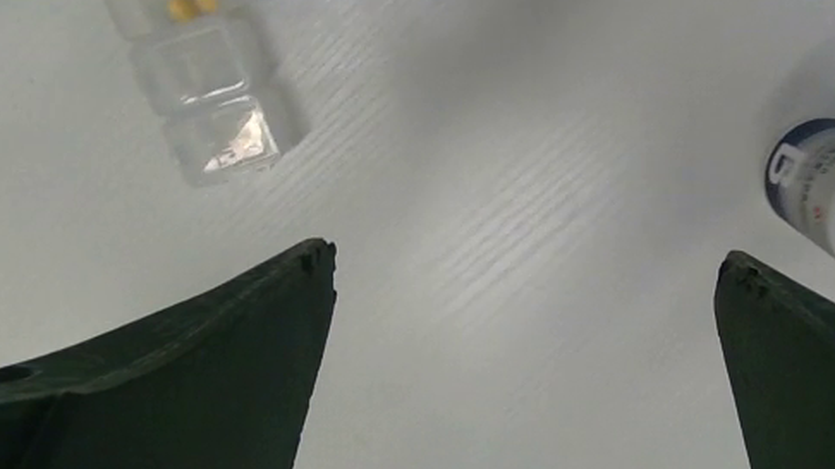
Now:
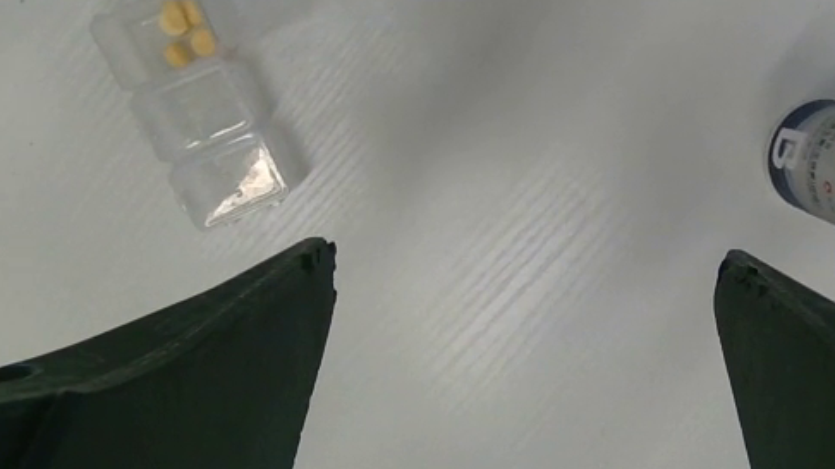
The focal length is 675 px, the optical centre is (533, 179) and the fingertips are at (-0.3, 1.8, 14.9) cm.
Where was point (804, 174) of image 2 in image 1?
[797, 194]
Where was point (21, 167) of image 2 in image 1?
[19, 106]
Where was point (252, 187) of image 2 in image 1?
[244, 149]
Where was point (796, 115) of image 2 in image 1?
[798, 132]
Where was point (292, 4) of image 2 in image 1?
out of view
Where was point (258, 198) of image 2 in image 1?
[250, 160]
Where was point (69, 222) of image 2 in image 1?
[63, 166]
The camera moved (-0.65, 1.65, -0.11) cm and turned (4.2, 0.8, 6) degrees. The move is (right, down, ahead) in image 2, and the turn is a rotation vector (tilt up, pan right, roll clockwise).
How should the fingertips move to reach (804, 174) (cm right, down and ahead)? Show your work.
Match in image 1: (797, 194)
Lens distortion: small
Corrected for the turn = (797, 194) rotated by (-4.2, -0.8, -6) degrees = (790, 216)
Parallax in y = 216 - 174 = 42 px
Pixels from centre = 216 - 179 = 37 px
Depth = (focal length × move down - pixels from centre × move ahead) / parallax = (675 × 1.65 - 37 × (-0.11)) / 42 = (1113.75 - (-4.07)) / 42 = 1117.82 / 42 = 26.6 cm
Right of the camera = (x - centre x) × depth / focal length = (804 - 533) × 26.6 / 675 = 10.7 cm
Down from the camera = (y - centre y) × depth / focal length = (174 - 179) × 26.6 / 675 = -0.2 cm
From the fingertips = (right, down, depth) - fingertips = (10.7, -0.2, 26.6) - (-0.3, 1.8, 14.9) = (11.0, -2.0, 11.7) cm
Would the fingertips close on that exact spot? no
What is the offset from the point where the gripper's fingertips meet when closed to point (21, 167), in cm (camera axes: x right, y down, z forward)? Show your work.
Match in image 1: (19, 106)
Lens distortion: small
Corrected for the turn = (19, 106) rotated by (-4.2, -0.8, -6) degrees = (3, 210)
Parallax in y = 210 - 167 = 43 px
Pixels from centre = 210 - 179 = 31 px
Depth = (focal length × move down - pixels from centre × move ahead) / parallax = (675 × 1.65 - 31 × (-0.11)) / 43 = (1113.75 - (-3.41)) / 43 = 1117.16 / 43 = 26.0 cm
Right of the camera ≈ -20.0 cm
Down from the camera ≈ -0.5 cm
From the fingertips = (right, down, depth) - fingertips = (-20.0, -0.5, 26.0) - (-0.3, 1.8, 14.9) = (-19.7, -2.3, 11.1) cm
Would the fingertips close on that exact spot? no
